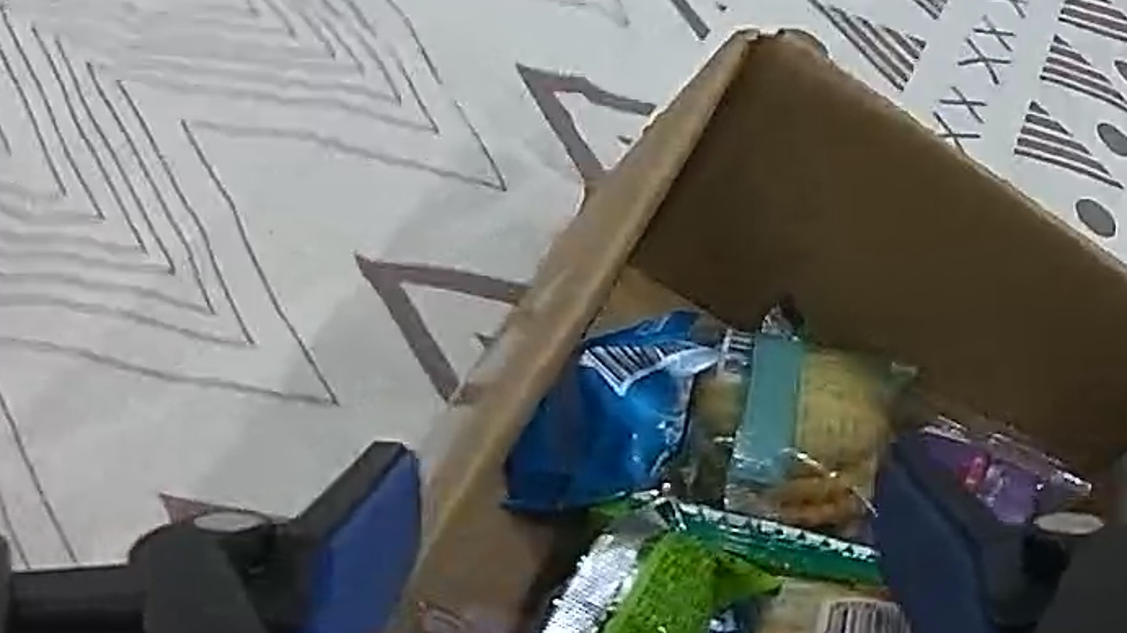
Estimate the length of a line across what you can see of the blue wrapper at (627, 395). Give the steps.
Physical size ≈ 5.4 cm
Edge pixels: (556, 511), (678, 312)
Apparent size = √((678 - 556)² + (511 - 312)²) = 233 px
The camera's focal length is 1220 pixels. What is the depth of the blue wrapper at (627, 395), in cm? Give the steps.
Depth = focal length · physical size / apparent size = 1220 · 5.4 / 233 = 28.3 cm
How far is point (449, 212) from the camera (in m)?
0.33
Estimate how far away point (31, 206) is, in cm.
28.1
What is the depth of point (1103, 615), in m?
0.08
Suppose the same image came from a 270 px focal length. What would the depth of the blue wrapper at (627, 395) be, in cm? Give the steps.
Depth = focal length · physical size / apparent size = 270 · 5.4 / 233 = 6.3 cm
